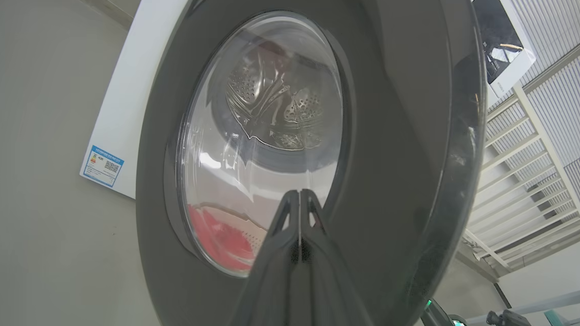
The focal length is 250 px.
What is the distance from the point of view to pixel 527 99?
1.270m

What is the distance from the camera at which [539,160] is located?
4.964ft

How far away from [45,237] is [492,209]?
2.433m

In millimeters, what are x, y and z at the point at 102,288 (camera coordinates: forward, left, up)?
(474, 371, -249)

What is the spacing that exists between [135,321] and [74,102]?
567 millimetres

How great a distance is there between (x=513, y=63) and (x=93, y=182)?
0.942 m

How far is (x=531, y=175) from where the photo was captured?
1595 millimetres

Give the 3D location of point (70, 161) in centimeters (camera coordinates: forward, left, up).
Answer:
(56.6, 50.6, 0.4)

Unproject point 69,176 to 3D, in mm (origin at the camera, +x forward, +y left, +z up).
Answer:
(548, 494, -29)

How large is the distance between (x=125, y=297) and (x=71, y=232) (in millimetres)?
170

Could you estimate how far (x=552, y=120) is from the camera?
1354 mm

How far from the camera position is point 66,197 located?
1.707ft

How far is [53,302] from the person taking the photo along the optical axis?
0.410m

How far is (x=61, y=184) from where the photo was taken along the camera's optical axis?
20.78 inches

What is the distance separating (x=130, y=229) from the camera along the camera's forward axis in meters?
0.575

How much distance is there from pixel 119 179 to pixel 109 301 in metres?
0.261

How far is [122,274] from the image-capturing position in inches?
20.15

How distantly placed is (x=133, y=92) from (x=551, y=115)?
2048 millimetres
